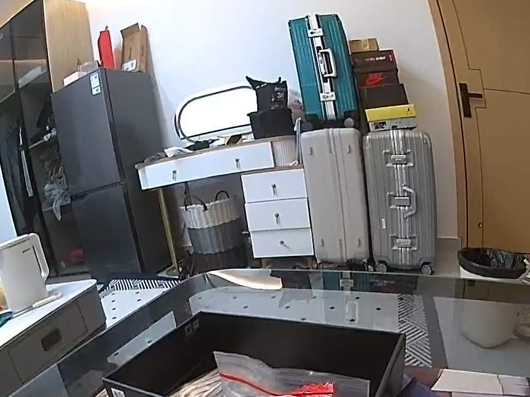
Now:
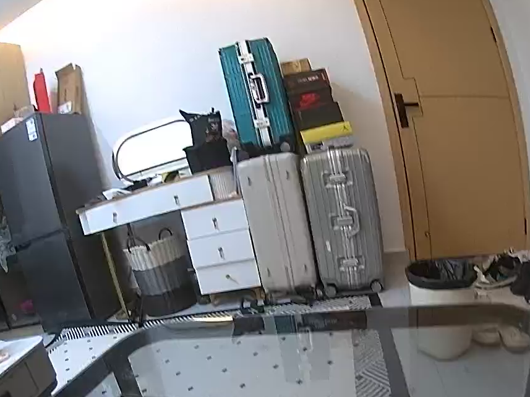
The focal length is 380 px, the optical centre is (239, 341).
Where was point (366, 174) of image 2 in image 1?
[426, 158]
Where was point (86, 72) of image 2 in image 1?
[152, 33]
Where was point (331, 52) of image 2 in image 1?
[399, 35]
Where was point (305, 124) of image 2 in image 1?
[370, 102]
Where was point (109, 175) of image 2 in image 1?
[171, 135]
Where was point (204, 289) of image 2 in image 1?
[257, 253]
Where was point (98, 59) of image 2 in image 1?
[166, 16]
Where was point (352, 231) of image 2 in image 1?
[408, 212]
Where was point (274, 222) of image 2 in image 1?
[332, 195]
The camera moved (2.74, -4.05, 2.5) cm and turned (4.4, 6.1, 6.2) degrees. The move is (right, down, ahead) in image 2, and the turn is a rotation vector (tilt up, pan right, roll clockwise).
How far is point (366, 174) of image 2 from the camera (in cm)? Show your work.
Match in image 1: (426, 158)
Lens distortion: too large to triangulate
Estimated depth ≈ 160.6 cm
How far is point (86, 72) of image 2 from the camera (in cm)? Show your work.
Match in image 1: (152, 33)
Lens distortion: too large to triangulate
Estimated depth ≈ 202.3 cm
